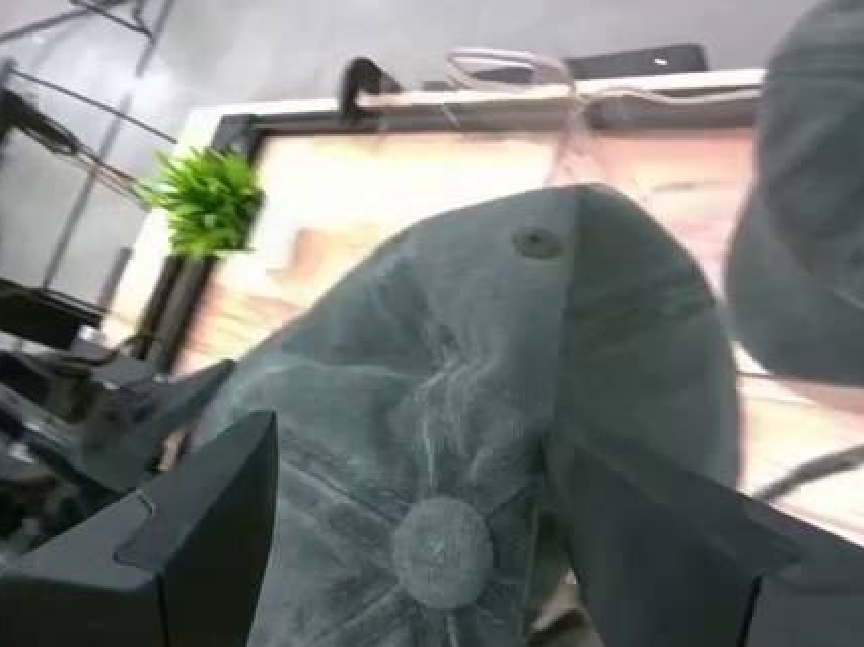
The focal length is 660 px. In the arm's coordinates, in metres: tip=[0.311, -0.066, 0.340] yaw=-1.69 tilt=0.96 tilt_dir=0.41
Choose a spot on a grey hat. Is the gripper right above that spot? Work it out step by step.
Grey hat: pixel (862, 252)
Going straight down, the gripper lands at: (735, 566)
Gap right in the image ≈ 0.088 m
Gap up in the image ≈ 0.105 m
Image right, in the arm's axes = (cos(yaw), sin(yaw)) = (cos(-1.69), sin(-1.69)) = (-0.119, -0.993)
Image up, in the arm's axes = (-sin(yaw), cos(yaw)) = (0.993, -0.119)
Move = gap right × image right + gap up × image up = 0.088 × (-0.119, -0.993) + 0.105 × (0.993, -0.119) = (0.094, -0.100) m
New position = tip + move = (0.311, -0.066) + (0.094, -0.100) = (0.405, -0.166) m
Length of the move = √(0.094² + (-0.100)²) = 0.137 m
Lined up (within 0.02 m)? 0.137 ≥ 0.02, so no
